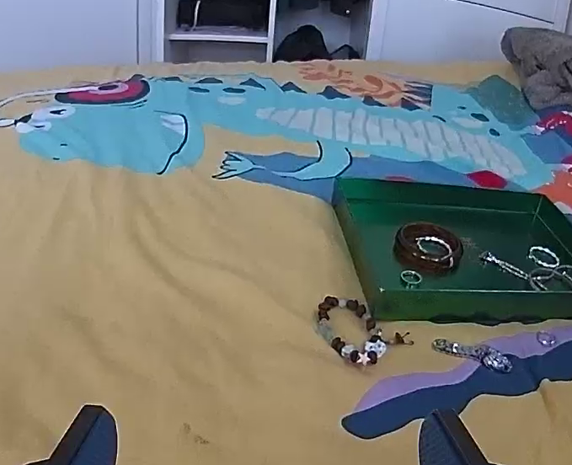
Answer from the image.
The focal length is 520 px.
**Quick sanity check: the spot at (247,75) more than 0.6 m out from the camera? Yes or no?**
Yes

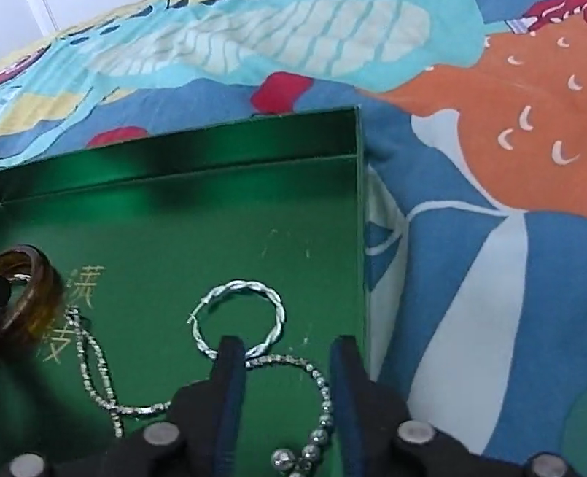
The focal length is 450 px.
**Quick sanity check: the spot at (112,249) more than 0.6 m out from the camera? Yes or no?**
No

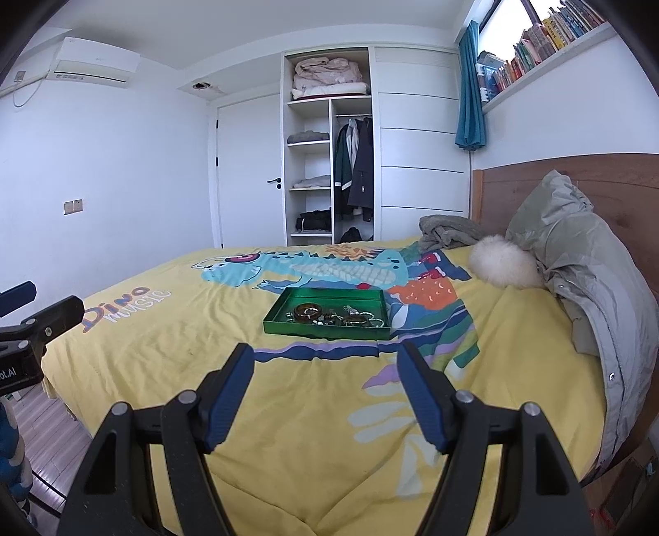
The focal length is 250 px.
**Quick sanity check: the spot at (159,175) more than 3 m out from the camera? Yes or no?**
No

